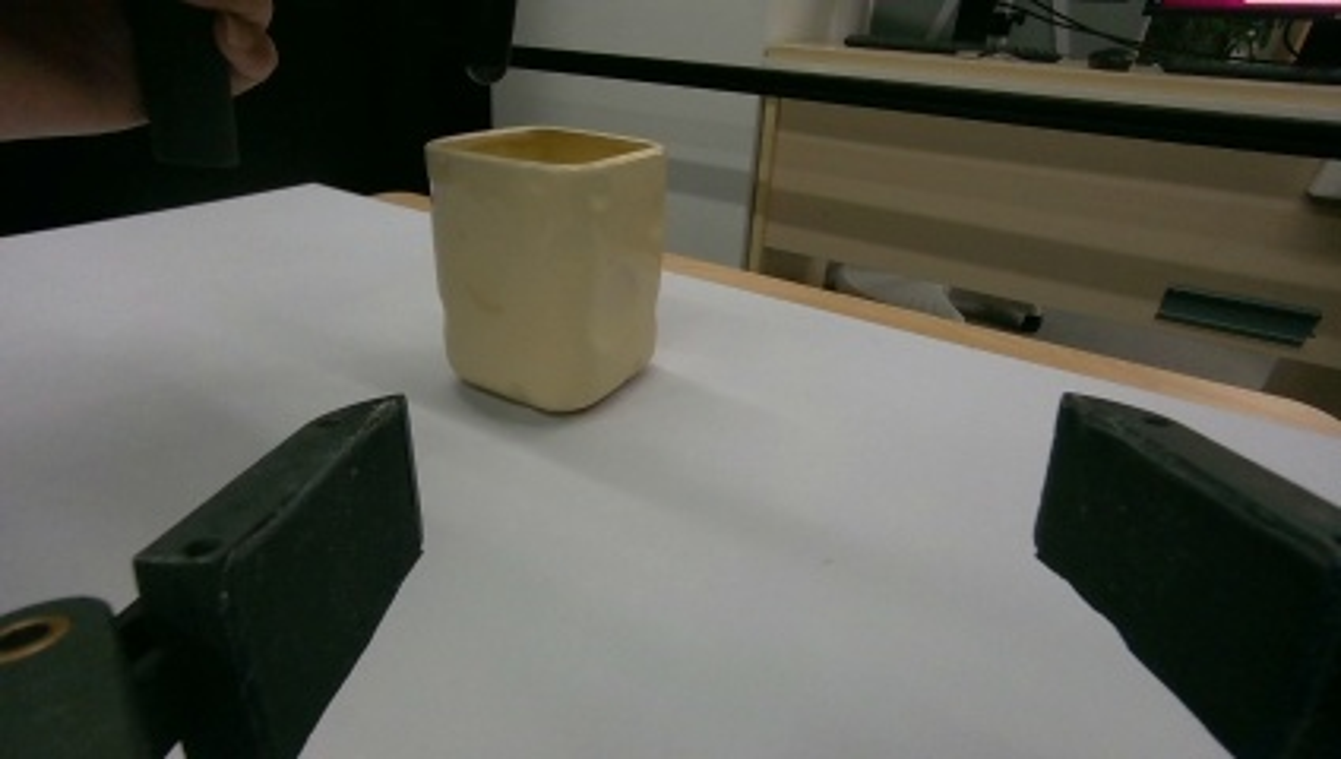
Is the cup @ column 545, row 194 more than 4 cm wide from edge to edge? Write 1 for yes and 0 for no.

1

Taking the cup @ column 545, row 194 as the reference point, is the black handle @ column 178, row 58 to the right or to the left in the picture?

left

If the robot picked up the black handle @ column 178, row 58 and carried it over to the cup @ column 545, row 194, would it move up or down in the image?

down

